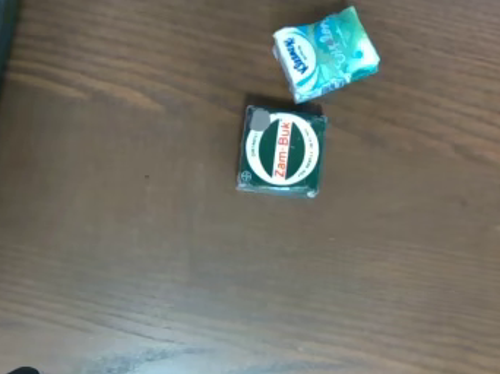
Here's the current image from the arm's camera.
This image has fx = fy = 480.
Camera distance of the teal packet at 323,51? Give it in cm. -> about 35.9 cm
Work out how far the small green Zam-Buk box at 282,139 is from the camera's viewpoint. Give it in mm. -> about 363 mm
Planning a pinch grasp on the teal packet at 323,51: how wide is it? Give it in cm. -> about 6.9 cm
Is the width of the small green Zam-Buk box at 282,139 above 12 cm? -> no
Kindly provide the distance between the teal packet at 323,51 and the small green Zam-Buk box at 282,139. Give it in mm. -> about 73 mm
